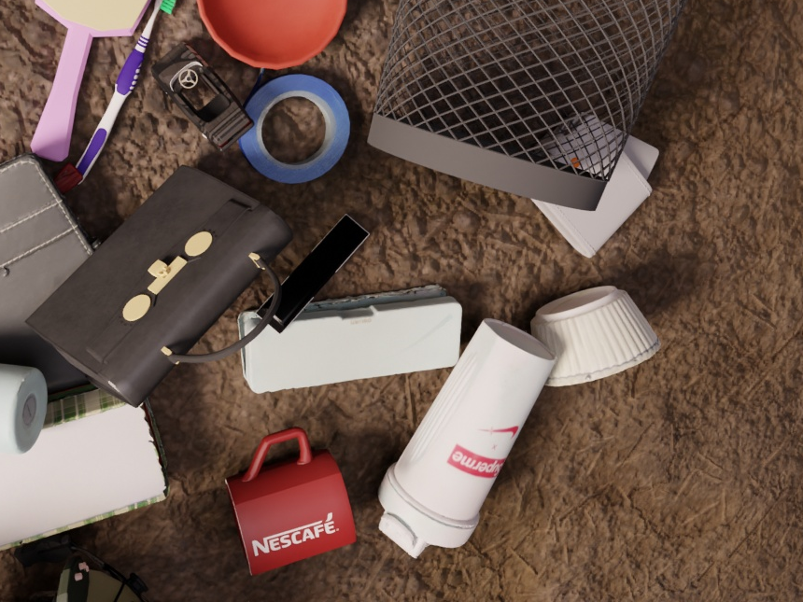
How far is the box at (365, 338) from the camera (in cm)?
76.5
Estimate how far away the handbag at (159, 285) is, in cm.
61.6
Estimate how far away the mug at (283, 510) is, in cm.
76.6
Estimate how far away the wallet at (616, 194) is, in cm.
79.2
